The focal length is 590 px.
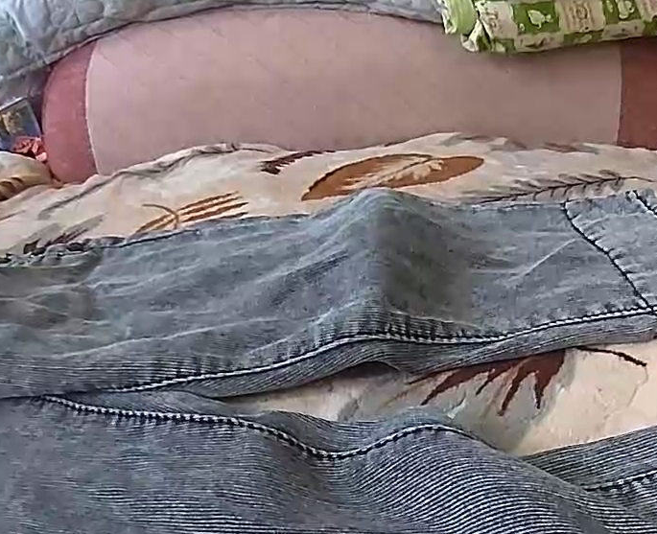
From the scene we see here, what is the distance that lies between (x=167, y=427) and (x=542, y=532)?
0.15m

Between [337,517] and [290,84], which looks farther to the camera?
[290,84]

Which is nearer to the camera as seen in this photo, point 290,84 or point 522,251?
point 522,251

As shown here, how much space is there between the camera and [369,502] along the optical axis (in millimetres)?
173

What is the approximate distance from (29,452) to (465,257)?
0.782 feet

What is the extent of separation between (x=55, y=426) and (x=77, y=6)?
0.61m

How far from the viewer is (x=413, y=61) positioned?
61.7 centimetres

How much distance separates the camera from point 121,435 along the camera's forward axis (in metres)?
0.22

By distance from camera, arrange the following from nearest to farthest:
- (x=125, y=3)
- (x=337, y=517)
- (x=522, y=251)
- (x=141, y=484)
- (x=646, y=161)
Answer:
(x=337, y=517) < (x=141, y=484) < (x=522, y=251) < (x=646, y=161) < (x=125, y=3)

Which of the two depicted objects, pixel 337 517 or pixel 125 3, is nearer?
pixel 337 517

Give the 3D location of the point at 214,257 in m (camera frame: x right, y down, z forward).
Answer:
(-0.070, -0.008, 0.362)

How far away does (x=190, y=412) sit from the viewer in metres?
0.22

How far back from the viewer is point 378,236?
0.963 ft

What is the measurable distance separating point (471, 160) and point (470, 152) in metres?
0.03

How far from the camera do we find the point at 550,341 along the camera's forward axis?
0.820ft

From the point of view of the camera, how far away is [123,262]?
378mm

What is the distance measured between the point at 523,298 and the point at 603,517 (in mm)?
144

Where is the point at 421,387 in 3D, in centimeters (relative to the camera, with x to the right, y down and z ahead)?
(3.9, 5.0, 24.1)

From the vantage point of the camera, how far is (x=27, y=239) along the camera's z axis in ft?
1.60

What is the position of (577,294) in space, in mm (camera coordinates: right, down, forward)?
(121, 9, 272)

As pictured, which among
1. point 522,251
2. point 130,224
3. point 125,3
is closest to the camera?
point 522,251

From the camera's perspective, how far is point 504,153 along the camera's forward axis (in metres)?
0.55

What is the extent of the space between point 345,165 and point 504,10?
0.735 ft
